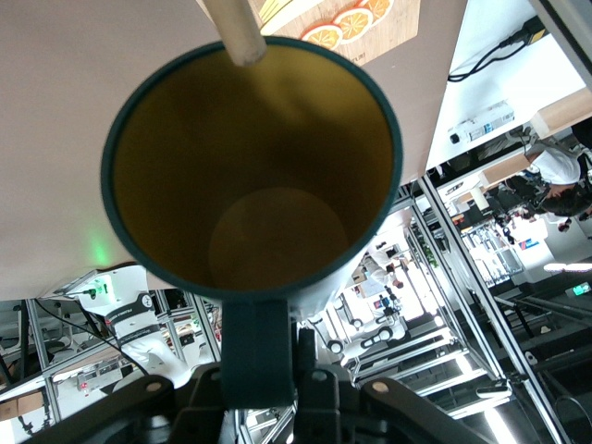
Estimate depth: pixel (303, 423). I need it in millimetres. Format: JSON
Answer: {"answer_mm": 88}
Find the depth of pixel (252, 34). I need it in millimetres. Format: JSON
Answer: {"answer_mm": 102}
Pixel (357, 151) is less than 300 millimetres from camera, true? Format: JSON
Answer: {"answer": true}
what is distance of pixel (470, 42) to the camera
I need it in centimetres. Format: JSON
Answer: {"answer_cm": 65.6}
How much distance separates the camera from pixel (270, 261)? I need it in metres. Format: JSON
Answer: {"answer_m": 0.178}
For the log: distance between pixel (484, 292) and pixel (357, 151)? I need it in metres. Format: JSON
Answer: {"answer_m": 1.543}
